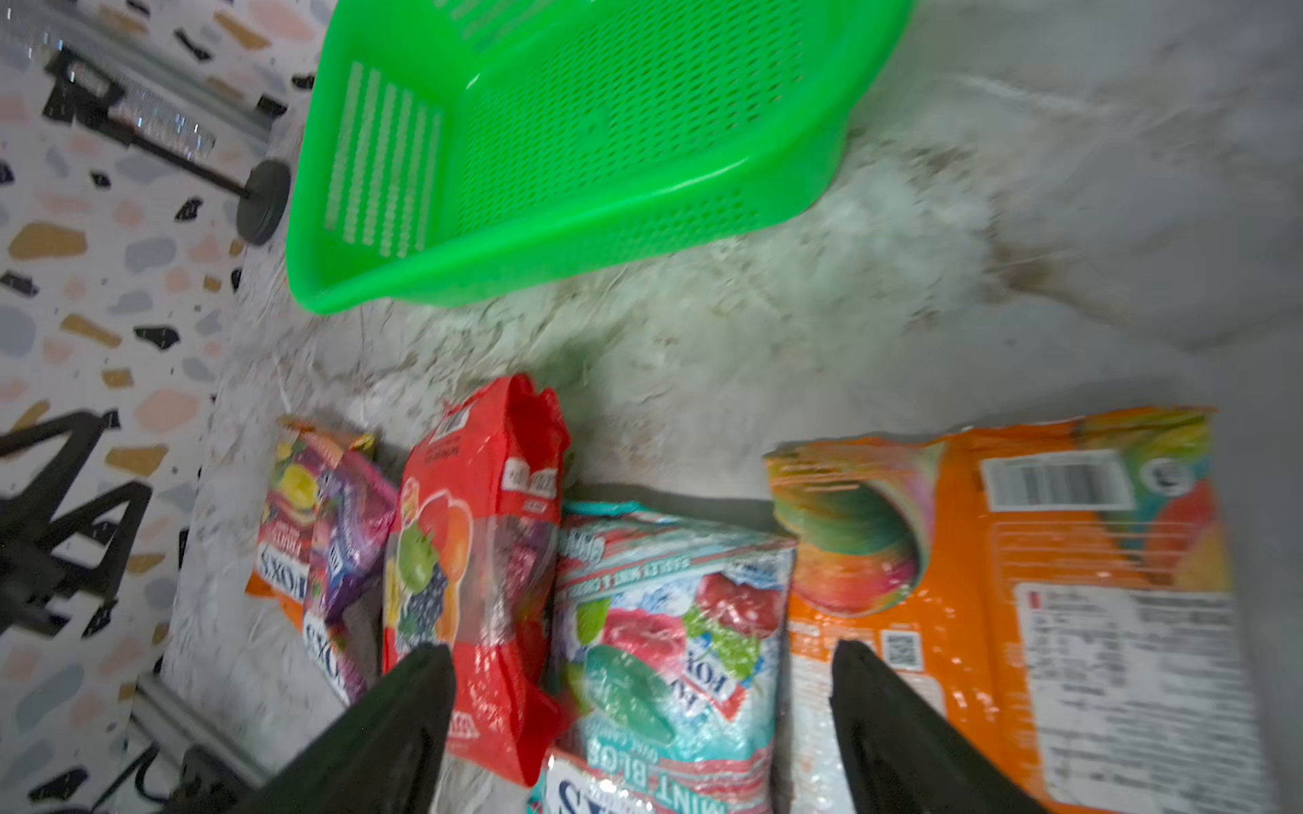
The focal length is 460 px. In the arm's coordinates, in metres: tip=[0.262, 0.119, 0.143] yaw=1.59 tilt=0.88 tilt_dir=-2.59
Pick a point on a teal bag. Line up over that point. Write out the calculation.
Teal bag: at (670, 635)
Going straight down, the gripper lands at: (785, 604)
Gap right in the picture ≈ -0.047 m
Gap up in the picture ≈ -0.013 m
Picture right, in the arm's axes = (cos(yaw), sin(yaw)) = (cos(1.59), sin(1.59)) = (-0.019, 1.000)
Picture up, in the arm's axes = (-sin(yaw), cos(yaw)) = (-1.000, -0.019)
Move = gap right · picture right + gap up · picture up = -0.047 · (-0.019, 1.000) + (-0.013) · (-1.000, -0.019) = (0.014, -0.047) m
Target = tip + move = (0.262, 0.119) + (0.014, -0.047) = (0.276, 0.072) m
Length of the move = √(0.014² + (-0.047)²) = 0.049 m
Lined up before the move (within 0.02 m)? 0.049 ≥ 0.02, so no
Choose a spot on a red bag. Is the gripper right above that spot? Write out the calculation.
Red bag: at (479, 535)
Going straight down, the gripper lands at: (785, 604)
Gap right in the picture ≈ -0.126 m
Gap up in the picture ≈ 0.024 m
Picture right, in the arm's axes = (cos(yaw), sin(yaw)) = (cos(1.59), sin(1.59)) = (-0.019, 1.000)
Picture up, in the arm's axes = (-sin(yaw), cos(yaw)) = (-1.000, -0.019)
Move = gap right · picture right + gap up · picture up = -0.126 · (-0.019, 1.000) + 0.024 · (-1.000, -0.019) = (-0.022, -0.126) m
Target = tip + move = (0.262, 0.119) + (-0.022, -0.126) = (0.240, -0.007) m
Length of the move = √((-0.022)² + (-0.126)²) = 0.128 m
Lined up (within 0.02 m)? 0.128 ≥ 0.02, so no
